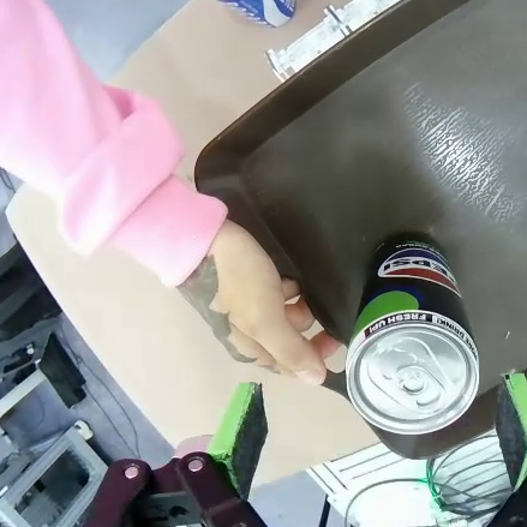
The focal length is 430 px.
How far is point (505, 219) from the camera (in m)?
0.277
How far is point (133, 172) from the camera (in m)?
0.221
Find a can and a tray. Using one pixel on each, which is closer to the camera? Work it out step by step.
Can: pixel (412, 354), depth: about 17.3 cm
Tray: pixel (510, 117), depth: about 25.6 cm
Depths: 17.3 < 25.6
Answer: can
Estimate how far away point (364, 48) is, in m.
0.249
